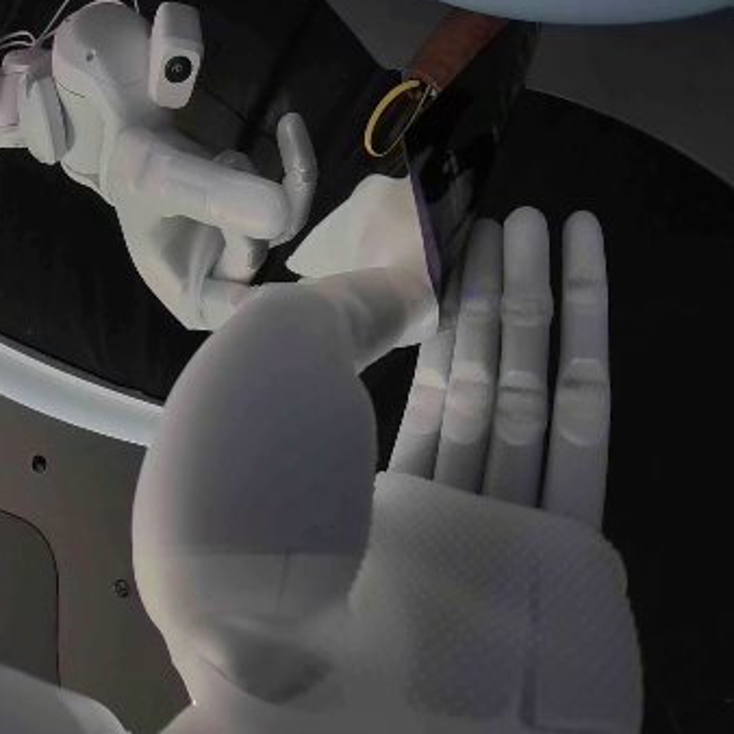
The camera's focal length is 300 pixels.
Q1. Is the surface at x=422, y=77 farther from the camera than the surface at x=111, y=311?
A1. No

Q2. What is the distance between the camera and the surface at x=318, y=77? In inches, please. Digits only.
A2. 32.6

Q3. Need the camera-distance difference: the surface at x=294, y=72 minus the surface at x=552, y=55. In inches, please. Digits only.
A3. 23.9

